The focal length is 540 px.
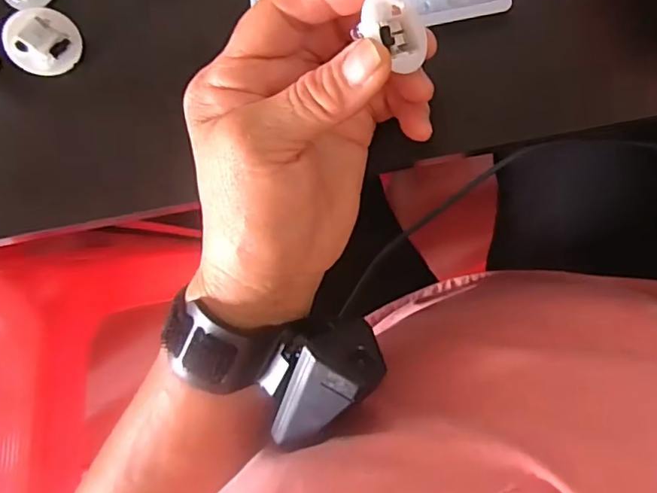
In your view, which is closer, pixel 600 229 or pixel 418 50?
pixel 418 50

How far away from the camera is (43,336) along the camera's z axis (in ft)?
2.053

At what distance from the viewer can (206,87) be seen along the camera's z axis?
22.0 cm

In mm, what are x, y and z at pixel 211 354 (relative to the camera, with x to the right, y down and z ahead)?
(-46, 43, 242)

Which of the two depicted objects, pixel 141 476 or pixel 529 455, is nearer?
pixel 529 455

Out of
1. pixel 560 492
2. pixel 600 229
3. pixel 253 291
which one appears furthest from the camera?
pixel 600 229

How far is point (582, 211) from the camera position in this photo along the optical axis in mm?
423

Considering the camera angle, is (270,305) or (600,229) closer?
(270,305)

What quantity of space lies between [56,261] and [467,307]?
578mm

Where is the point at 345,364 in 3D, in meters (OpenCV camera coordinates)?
(0.010, 0.049, 0.233)

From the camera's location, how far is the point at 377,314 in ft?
1.334

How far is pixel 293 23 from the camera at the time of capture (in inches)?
8.51

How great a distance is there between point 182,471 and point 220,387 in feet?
0.172

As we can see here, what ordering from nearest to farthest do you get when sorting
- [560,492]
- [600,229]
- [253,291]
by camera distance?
[560,492]
[253,291]
[600,229]

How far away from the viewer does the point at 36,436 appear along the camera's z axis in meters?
0.627

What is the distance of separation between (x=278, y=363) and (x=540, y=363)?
11.9 cm

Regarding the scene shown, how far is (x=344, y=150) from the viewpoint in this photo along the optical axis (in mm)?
245

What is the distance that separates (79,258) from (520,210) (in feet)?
1.868

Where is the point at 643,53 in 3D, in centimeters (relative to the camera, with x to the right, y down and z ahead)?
(17.5, -10.7, 26.5)

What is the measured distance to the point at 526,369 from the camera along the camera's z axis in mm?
240

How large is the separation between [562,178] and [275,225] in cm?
29.9

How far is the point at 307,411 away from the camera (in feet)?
0.813

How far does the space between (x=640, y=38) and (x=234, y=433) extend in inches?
11.50
